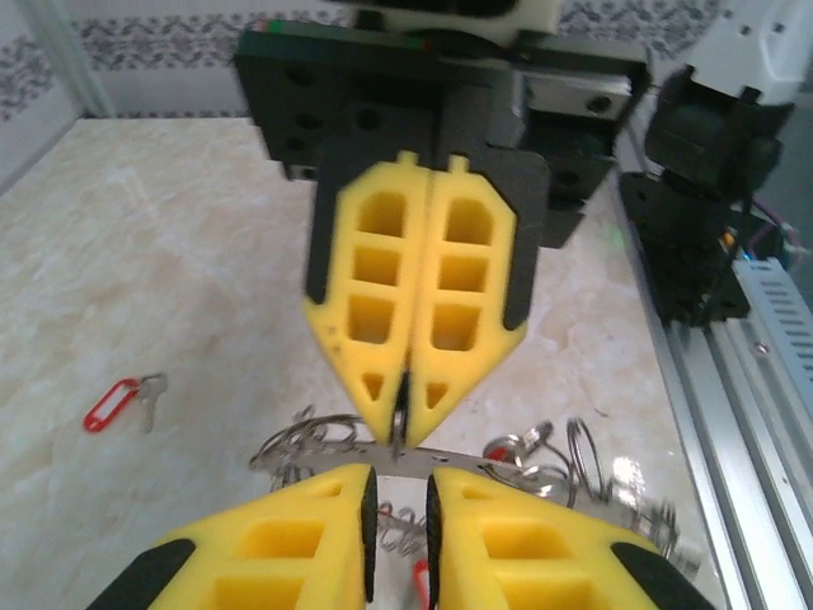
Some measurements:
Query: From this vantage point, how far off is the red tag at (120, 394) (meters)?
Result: approx. 0.389 metres
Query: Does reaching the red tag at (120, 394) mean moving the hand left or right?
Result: left
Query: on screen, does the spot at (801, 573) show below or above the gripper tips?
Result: below
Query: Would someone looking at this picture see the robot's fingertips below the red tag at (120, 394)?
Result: yes
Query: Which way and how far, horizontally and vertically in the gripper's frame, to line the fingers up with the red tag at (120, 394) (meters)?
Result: left by 0.221 metres, then down by 0.159 metres
